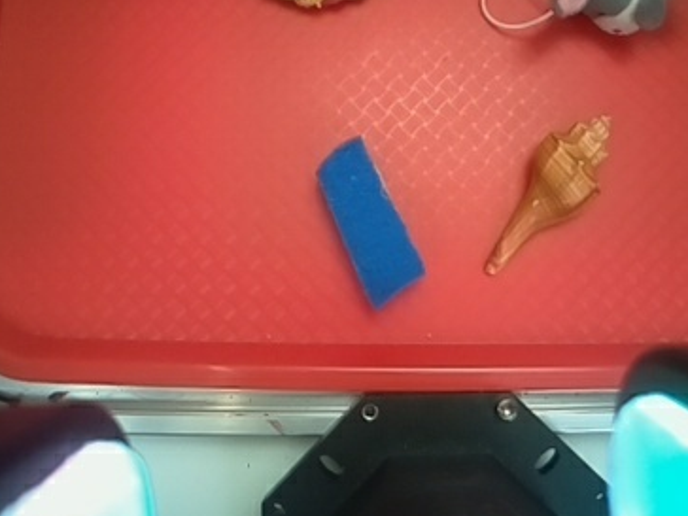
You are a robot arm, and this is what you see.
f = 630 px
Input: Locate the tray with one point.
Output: (174, 276)
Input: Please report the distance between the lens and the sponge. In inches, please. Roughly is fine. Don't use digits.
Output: eleven inches
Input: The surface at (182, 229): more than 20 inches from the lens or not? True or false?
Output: false
